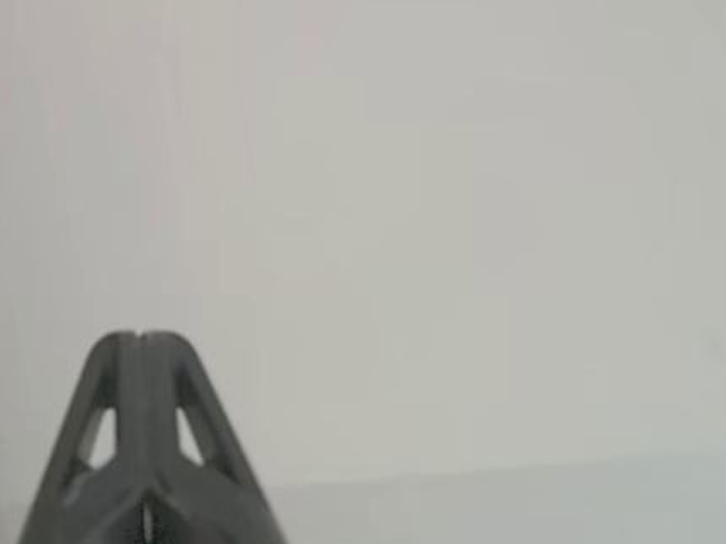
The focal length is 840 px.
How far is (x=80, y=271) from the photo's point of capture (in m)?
0.622

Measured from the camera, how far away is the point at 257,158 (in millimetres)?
580

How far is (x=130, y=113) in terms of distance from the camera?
0.547 m

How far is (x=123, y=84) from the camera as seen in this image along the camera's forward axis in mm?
534

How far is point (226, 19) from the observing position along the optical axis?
519 mm

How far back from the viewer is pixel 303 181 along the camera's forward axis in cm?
59.4

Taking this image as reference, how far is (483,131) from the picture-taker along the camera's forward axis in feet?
1.929

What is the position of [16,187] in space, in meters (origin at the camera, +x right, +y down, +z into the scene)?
(-0.250, -0.061, 0.569)

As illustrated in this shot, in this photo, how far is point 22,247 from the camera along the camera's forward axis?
601 mm

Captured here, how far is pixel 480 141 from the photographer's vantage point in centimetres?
59.2

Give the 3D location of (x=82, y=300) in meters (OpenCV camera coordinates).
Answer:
(-0.221, 0.024, 0.639)
